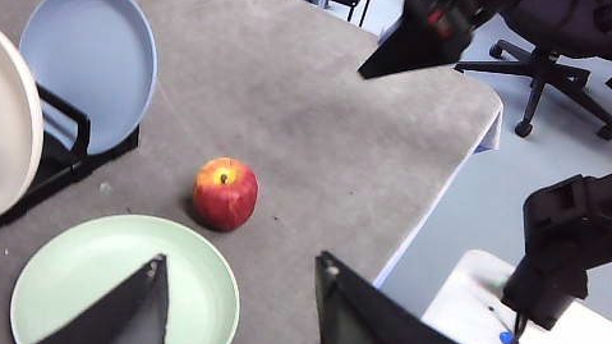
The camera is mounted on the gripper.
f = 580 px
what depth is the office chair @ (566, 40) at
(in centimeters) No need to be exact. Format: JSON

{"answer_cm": 220}

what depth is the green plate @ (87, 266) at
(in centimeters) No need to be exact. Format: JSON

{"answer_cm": 57}

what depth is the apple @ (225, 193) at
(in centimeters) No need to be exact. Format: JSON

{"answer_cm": 59}

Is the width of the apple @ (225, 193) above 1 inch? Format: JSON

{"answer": true}

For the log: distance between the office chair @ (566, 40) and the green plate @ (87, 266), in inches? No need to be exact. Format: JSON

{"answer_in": 86}

